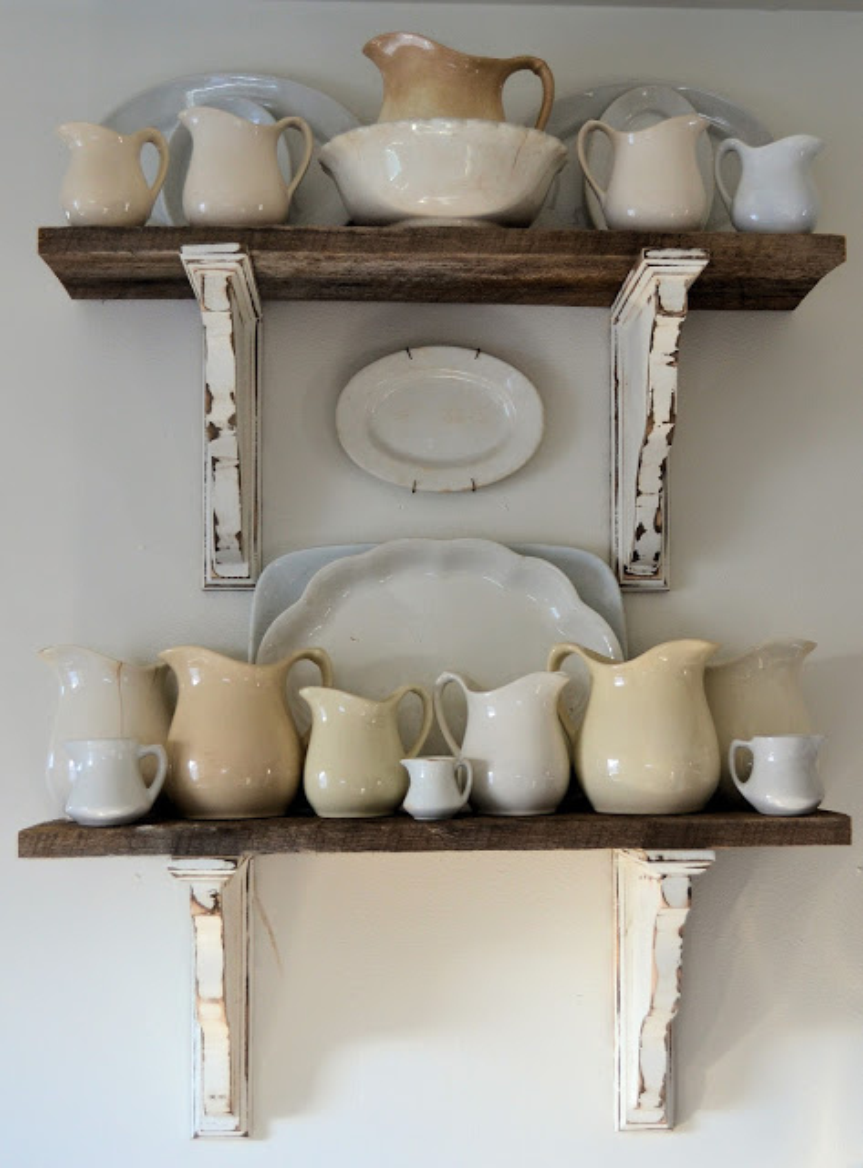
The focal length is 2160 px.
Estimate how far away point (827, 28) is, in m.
2.729
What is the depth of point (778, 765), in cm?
238.9
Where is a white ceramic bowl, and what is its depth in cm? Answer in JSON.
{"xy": [444, 172], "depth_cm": 245.3}
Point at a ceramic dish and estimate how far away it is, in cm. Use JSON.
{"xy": [436, 621], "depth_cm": 262.0}
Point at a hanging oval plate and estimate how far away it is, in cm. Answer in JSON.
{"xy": [440, 418], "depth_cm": 264.7}
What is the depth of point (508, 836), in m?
2.351
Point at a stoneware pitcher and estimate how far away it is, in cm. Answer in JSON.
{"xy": [447, 81], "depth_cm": 248.9}
